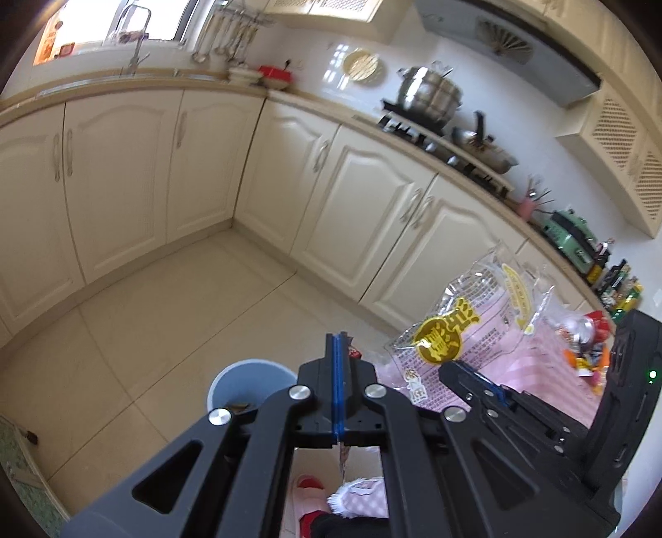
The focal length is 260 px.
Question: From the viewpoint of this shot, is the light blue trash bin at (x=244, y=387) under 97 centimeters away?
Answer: yep

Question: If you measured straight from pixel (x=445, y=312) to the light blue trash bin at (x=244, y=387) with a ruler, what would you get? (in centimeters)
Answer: About 62.7 centimeters apart.

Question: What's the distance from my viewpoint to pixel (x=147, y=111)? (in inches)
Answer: Somewhere near 20.2 inches.

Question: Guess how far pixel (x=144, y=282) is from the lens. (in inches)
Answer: Depth: 33.9 inches.

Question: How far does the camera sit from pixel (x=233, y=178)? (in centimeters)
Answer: About 113.5 centimeters from the camera.

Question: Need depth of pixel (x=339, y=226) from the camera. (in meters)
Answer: I'd estimate 1.053 meters.

